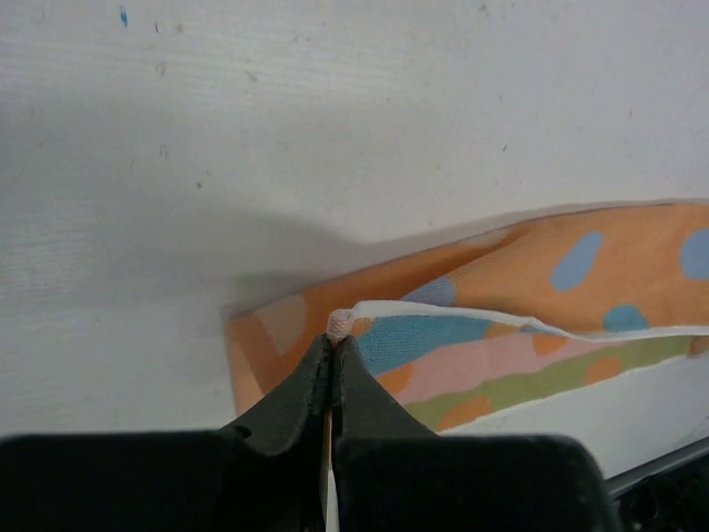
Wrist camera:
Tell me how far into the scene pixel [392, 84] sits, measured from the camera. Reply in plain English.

7.9 inches or so.

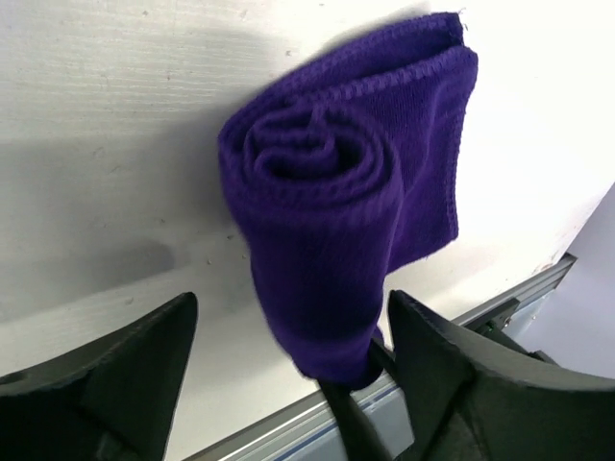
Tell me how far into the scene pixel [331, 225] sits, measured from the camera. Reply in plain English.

4.4 inches or so.

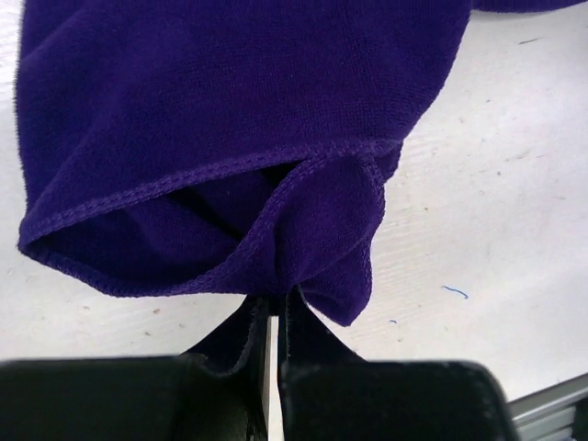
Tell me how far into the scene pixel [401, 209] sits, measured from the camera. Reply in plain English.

7.6 inches or so.

